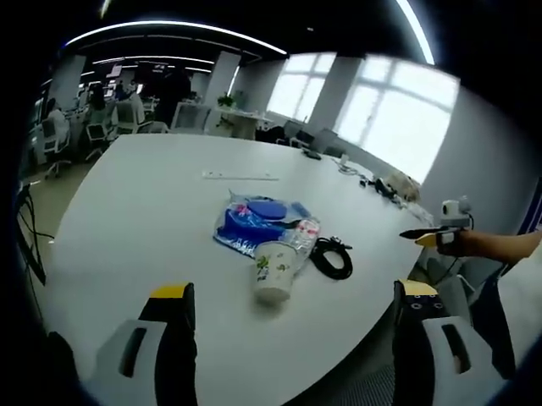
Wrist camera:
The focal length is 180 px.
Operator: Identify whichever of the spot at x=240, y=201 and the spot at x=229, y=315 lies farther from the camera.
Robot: The spot at x=240, y=201, it's more distant.
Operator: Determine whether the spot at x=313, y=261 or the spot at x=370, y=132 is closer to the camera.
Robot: Looks like the spot at x=313, y=261.
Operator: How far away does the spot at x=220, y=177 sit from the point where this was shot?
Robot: I'd estimate 556 millimetres.
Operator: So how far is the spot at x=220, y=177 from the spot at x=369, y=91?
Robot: Looks like 2893 millimetres.
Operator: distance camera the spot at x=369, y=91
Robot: Roughly 2236 millimetres.
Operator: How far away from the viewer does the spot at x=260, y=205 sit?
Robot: Close to 473 millimetres.
